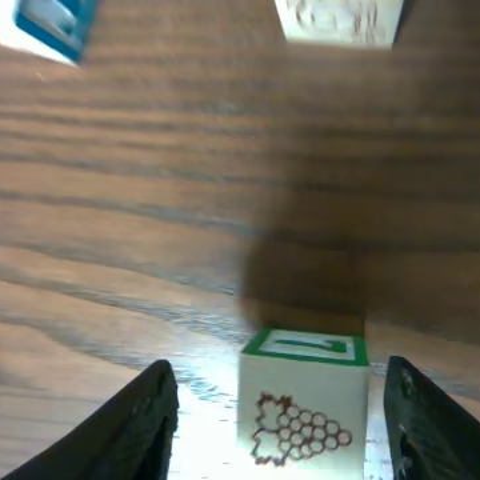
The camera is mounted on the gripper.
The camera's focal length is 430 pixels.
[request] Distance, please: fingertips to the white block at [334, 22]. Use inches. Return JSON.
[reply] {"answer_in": 3.6}
